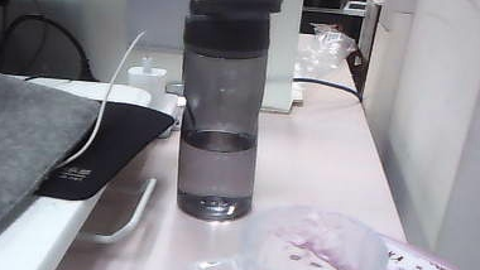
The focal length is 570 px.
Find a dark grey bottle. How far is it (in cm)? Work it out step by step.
Position in the image: (226, 34)
Opposite edges: (184, 91), (260, 102)
Size in the image = sqrt((260 - 184)^2 + (102 - 91)^2) = 77 px
Real size ≈ 6.4 cm
Depth = focal length * real size / size in the image = 570 * 6.4 / 77 = 47.4 cm
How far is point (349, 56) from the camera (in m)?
1.115
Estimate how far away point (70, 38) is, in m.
0.725
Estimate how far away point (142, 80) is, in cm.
66.3
